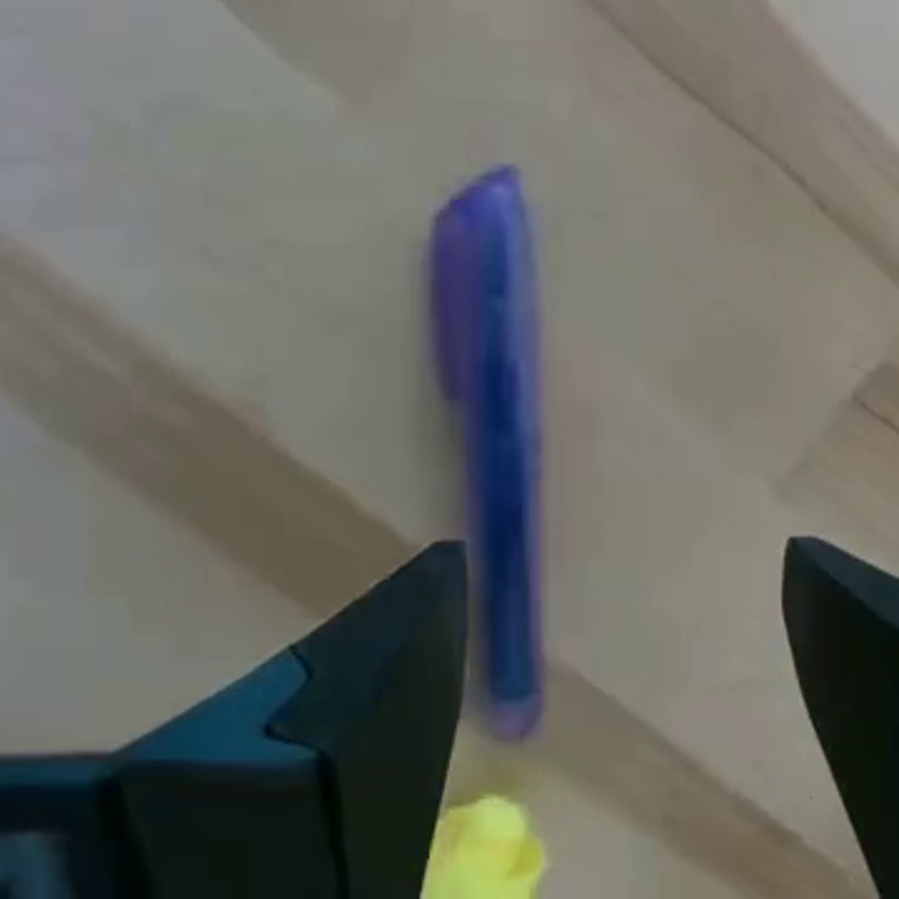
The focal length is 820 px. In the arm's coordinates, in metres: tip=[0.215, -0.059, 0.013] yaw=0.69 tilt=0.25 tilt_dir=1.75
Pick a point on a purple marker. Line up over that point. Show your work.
Purple marker: at (490, 428)
Where the gripper would land: (603, 526)
Error right in the picture ~ -0.019 m
Error up in the picture ~ 0.018 m
Picture right, in the arm's axes = (cos(yaw), sin(yaw)) = (cos(0.69), sin(0.69)) = (0.771, 0.637)
Picture up, in the arm's axes = (-sin(yaw), cos(yaw)) = (-0.637, 0.771)
Move = error right * picture right + error up * picture up = -0.019 * (0.771, 0.637) + 0.018 * (-0.637, 0.771) = (-0.026, 0.002) m
New position = tip + move = (0.215, -0.059) + (-0.026, 0.002) = (0.189, -0.057) m
Length of the move = sqrt((-0.026)**2 + 0.002**2) = 0.026 m
Lined up to begin with (within 0.02 m)? 0.026 >= 0.02, so no
